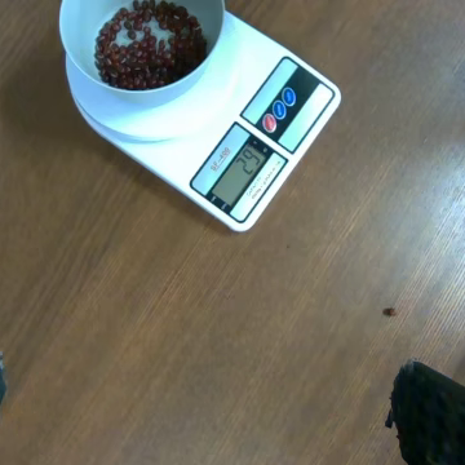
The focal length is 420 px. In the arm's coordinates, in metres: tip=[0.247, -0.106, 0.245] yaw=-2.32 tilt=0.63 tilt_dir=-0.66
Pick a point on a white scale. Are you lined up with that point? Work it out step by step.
White scale: pixel (222, 141)
Spot straight below the gripper: (224, 326)
Gap right in the image ≈ -0.001 m
Gap up in the image ≈ 0.151 m
Image right, in the arm's axes = (cos(yaw), sin(yaw)) = (cos(-2.32), sin(-2.32)) = (-0.681, -0.732)
Image up, in the arm's axes = (-sin(yaw), cos(yaw)) = (0.732, -0.681)
Move = gap right * image right + gap up * image up = -0.001 * (-0.681, -0.732) + 0.151 * (0.732, -0.681) = (0.111, -0.102) m
Goal = tip + move = (0.247, -0.106) + (0.111, -0.102) = (0.358, -0.208) m
Length of the move = sqrt(0.111^2 + (-0.102)^2) = 0.151 m
Lined up (within 0.02 m)? 0.151 >= 0.02, so no
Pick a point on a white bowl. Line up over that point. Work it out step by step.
White bowl: pixel (82, 36)
Spot straight below the gripper: (224, 326)
Gap right in the image ≈ -0.110 m
Gap up in the image ≈ 0.223 m
Image right, in the arm's axes = (cos(yaw), sin(yaw)) = (cos(-2.32), sin(-2.32)) = (-0.681, -0.732)
Image up, in the arm's axes = (-sin(yaw), cos(yaw)) = (0.732, -0.681)
Move = gap right * image right + gap up * image up = -0.110 * (-0.681, -0.732) + 0.223 * (0.732, -0.681) = (0.238, -0.071) m
Goal = tip + move = (0.247, -0.106) + (0.238, -0.071) = (0.485, -0.177) m
Length of the move = sqrt(0.238^2 + (-0.071)^2) = 0.248 m
Lined up before the move (within 0.02 m)? 0.248 >= 0.02, so no
